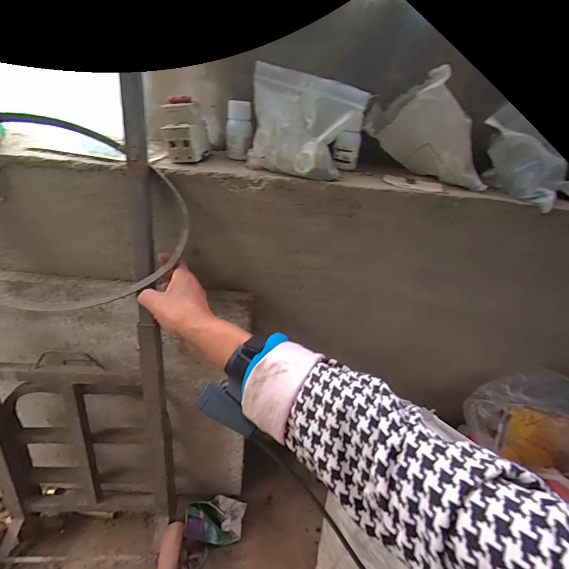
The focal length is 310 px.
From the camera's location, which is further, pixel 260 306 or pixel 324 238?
pixel 260 306

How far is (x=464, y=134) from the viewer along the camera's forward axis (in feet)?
1.372

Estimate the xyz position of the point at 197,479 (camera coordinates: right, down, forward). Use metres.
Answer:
(-0.183, 0.413, 0.664)

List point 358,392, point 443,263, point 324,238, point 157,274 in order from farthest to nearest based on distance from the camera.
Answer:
point 443,263
point 324,238
point 157,274
point 358,392

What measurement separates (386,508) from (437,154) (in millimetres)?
427

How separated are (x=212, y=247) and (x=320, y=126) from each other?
0.716 ft

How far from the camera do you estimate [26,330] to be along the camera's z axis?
491 mm

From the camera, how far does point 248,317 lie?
0.490m

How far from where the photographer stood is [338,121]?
397 millimetres

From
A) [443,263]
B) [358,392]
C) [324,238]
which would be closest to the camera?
[358,392]

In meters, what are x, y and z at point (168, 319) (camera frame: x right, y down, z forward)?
(-0.131, 0.039, 0.355)

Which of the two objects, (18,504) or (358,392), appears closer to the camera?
(358,392)

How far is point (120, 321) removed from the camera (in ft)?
1.603

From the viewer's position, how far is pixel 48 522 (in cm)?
60.9

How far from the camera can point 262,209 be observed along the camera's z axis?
0.423 metres

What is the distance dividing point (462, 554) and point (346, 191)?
14.17 inches

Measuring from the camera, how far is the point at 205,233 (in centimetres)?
44.4

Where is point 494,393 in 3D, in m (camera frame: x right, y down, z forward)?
(0.402, 0.209, 0.599)

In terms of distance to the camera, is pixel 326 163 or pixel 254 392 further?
pixel 326 163

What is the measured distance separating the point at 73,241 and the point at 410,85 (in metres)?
0.522

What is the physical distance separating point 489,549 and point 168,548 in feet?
1.850

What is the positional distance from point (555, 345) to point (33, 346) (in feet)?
3.385

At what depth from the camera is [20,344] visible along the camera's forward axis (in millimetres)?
506
